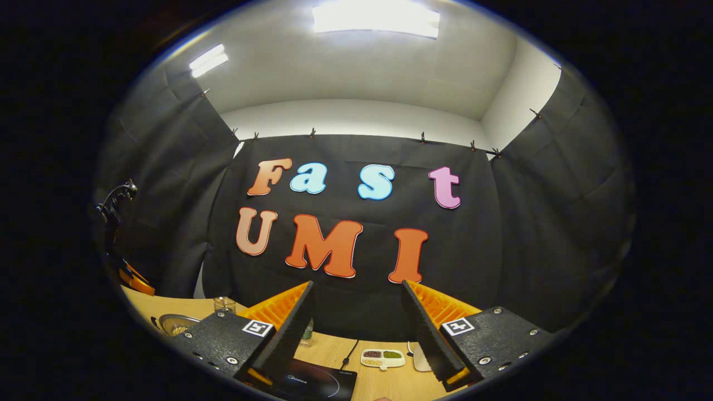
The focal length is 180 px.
the point at [409, 278] vs the point at [397, 191] closest: point at [409, 278]
the point at [351, 199] camera distance (inches): 34
more distant: the point at [415, 220] or the point at [374, 71]: point at [374, 71]
